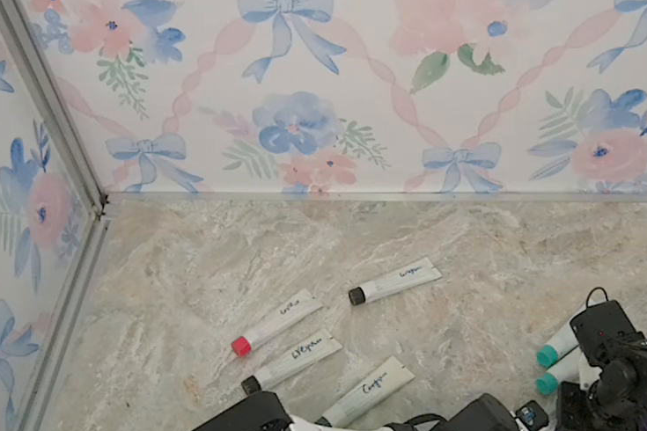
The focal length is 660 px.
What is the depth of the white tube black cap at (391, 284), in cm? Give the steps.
Edges: (347, 301), (435, 268)
Actual size ≈ 16.5 cm
Size in pixels = √((435 - 347)² + (301 - 268)²) = 94 px
Distance = focal length × actual size / size in pixels = 660 × 16.5 / 94 = 115.9 cm
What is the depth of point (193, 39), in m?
1.023
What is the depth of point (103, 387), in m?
0.987
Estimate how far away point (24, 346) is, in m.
1.044
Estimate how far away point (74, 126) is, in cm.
113.1
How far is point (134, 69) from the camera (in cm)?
106.1
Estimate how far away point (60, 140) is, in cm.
112.6
